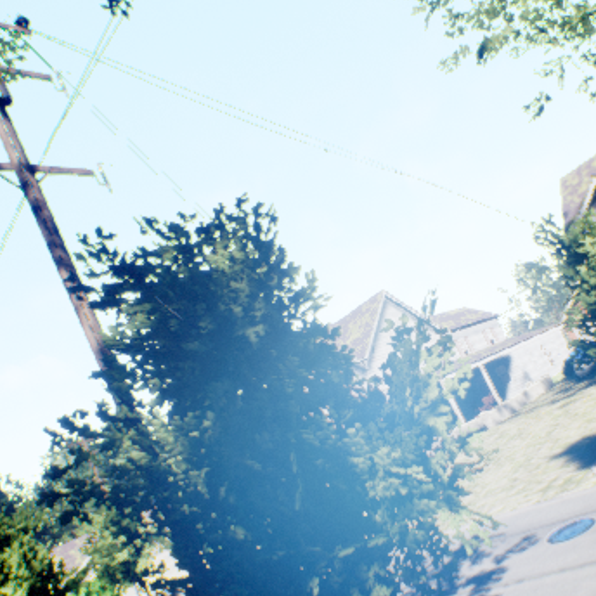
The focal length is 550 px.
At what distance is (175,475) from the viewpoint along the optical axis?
14.9ft

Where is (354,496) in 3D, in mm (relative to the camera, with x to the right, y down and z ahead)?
(501, 1741, 4677)

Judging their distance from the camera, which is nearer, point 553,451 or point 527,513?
point 527,513

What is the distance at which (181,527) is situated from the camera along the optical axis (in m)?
4.99

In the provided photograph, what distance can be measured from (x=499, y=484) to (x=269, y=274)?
17067mm

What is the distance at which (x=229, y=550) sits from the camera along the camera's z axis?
13.2 feet

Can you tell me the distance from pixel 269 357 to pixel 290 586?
1861 mm

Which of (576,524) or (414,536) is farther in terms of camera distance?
(576,524)

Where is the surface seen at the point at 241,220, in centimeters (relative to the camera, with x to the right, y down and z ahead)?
(-39, -56, 447)

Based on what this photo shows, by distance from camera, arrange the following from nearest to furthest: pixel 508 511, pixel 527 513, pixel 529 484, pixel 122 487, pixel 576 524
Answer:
pixel 122 487 → pixel 576 524 → pixel 527 513 → pixel 508 511 → pixel 529 484

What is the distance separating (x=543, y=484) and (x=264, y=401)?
14.1m

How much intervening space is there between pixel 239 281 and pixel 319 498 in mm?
2105

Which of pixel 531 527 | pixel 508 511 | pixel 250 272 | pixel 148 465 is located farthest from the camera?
pixel 508 511

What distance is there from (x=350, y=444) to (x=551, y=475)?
15.1 meters

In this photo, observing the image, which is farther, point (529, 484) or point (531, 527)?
point (529, 484)

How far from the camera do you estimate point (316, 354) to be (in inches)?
189

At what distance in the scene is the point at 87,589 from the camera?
46613mm

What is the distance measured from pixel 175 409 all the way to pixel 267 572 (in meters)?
1.58

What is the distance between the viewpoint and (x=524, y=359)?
39.3 meters

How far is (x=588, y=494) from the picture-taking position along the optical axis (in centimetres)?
1229

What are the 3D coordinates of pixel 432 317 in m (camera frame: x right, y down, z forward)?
(12.06, 1.90, 47.93)

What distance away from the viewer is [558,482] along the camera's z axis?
14.7 m

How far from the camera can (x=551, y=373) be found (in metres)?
41.0
